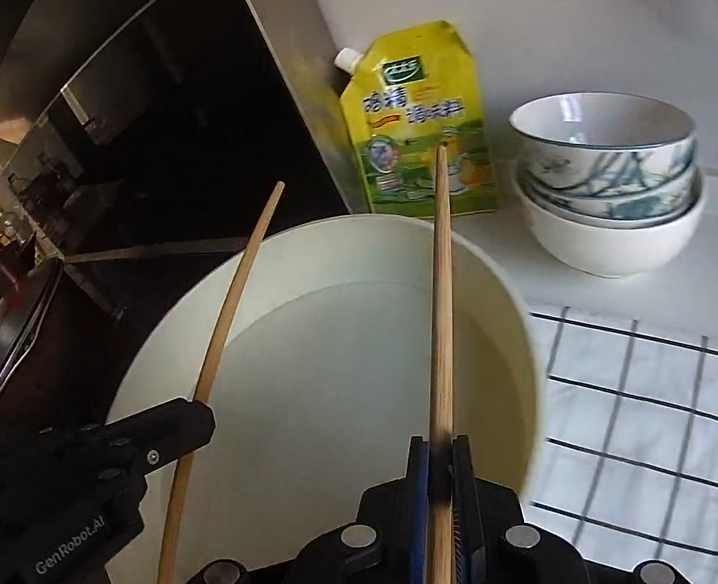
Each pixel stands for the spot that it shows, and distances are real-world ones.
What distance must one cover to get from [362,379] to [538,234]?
0.15m

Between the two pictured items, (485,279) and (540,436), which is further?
(485,279)

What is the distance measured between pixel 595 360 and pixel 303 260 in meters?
0.22

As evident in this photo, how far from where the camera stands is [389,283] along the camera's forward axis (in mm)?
316

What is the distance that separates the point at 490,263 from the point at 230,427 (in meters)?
0.21

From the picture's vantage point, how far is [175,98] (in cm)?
36.1

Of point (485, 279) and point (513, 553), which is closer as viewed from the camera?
point (513, 553)

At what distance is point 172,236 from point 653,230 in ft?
1.86

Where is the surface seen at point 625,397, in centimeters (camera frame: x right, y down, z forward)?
(15.4, 5.9, 21.2)

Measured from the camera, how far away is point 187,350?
1.078 ft

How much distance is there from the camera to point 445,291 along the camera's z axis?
149mm

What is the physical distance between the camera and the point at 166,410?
0.15 m

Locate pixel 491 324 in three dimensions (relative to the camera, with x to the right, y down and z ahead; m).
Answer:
(0.078, 0.018, 0.247)

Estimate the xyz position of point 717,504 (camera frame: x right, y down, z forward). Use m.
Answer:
(0.189, 0.110, 0.150)

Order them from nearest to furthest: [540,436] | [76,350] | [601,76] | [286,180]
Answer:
[540,436], [601,76], [76,350], [286,180]

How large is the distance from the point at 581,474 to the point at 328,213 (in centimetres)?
31.2

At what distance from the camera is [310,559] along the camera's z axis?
0.07 metres

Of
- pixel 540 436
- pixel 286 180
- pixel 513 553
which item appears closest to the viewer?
pixel 513 553

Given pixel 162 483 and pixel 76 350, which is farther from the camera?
pixel 76 350

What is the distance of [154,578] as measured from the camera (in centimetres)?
20.8

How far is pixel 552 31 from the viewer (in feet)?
0.85

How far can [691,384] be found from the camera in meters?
0.19

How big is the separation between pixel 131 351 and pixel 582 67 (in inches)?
18.35
